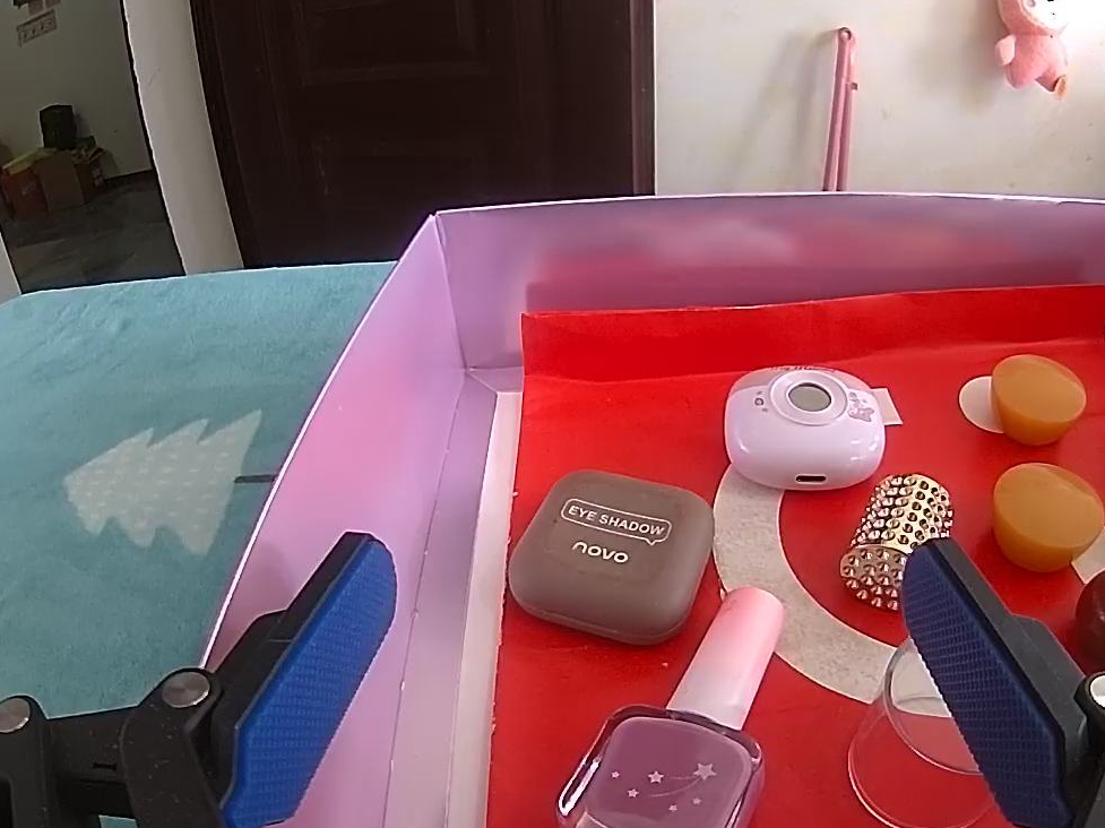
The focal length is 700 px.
In this image, the depth of the pink nail polish bottle is roughly 11.4 centimeters.
As far as I can tell, the pink-walled box is 16.3 centimeters from the camera.
In reality, the brown eye shadow case is 4.7 centimeters wide.
In camera coordinates, the brown eye shadow case has a depth of 17.1 centimeters.
